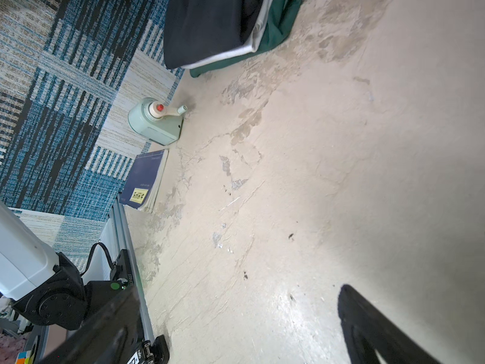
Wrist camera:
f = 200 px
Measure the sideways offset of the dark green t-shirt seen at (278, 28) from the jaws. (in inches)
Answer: 2.2 inches right
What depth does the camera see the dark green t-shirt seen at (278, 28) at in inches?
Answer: 10.5 inches
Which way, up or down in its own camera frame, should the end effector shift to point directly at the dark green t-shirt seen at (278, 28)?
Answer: Up
